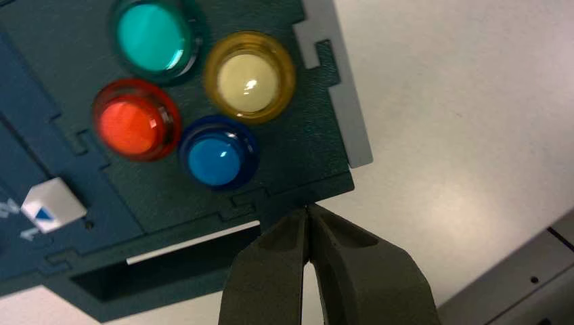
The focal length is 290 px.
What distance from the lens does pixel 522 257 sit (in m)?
0.427

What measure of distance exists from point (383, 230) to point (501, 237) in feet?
0.368

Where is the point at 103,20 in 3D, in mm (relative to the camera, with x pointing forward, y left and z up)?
(89, 56, 44)

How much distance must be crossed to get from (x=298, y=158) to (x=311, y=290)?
221 millimetres

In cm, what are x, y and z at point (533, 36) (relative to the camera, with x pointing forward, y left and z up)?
(19.3, -16.4, 8.4)

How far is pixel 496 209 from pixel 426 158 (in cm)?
8.8

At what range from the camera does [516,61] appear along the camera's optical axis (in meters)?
0.199

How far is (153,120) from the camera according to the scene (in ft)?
0.307

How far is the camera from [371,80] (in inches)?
7.98

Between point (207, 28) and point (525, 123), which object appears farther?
point (525, 123)

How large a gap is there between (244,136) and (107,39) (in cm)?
5.2

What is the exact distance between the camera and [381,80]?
0.665 feet

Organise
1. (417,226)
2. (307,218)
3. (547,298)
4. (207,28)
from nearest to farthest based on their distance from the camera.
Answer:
(207,28) < (307,218) < (417,226) < (547,298)

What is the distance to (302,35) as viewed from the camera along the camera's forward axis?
9.3 cm

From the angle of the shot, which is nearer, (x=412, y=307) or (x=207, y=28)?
(x=412, y=307)

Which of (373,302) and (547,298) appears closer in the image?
(373,302)

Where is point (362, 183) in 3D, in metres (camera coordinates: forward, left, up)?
(0.238, -0.062, -0.016)

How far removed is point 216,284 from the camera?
0.477ft

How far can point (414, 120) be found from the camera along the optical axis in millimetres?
216

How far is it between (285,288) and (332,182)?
0.058 m

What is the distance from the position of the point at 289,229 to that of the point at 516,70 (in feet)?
0.679

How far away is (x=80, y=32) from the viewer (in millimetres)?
90

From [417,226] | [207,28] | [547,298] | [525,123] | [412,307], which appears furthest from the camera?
[547,298]
